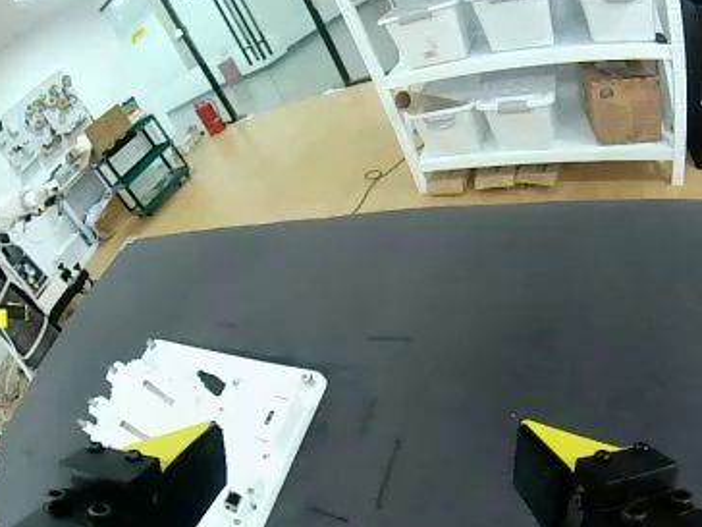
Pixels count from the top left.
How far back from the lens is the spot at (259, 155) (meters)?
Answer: ~2.802 m
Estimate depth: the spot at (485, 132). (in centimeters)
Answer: ~149.2 cm
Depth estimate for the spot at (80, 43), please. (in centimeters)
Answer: ~311.8 cm
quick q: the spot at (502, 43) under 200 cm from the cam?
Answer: yes
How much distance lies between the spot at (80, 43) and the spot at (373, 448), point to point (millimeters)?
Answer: ~4747 mm
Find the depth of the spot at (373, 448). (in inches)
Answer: ~11.4 in
